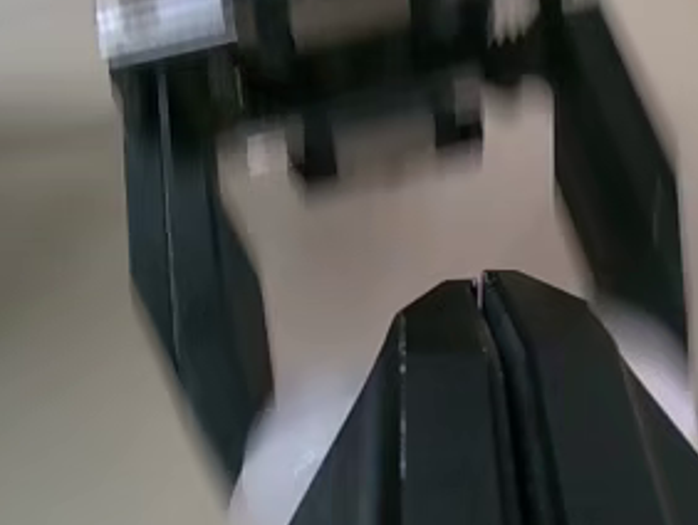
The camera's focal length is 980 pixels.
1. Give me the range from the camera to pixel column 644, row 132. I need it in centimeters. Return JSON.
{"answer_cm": 14.4}
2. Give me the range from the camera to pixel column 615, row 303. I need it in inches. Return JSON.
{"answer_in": 5.2}
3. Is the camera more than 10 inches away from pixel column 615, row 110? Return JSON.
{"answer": false}
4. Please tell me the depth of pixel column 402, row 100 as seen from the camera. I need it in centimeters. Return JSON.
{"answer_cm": 16.3}
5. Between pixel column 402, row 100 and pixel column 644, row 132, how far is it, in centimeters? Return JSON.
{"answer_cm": 4.1}
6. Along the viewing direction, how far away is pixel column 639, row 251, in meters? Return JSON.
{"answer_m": 0.132}
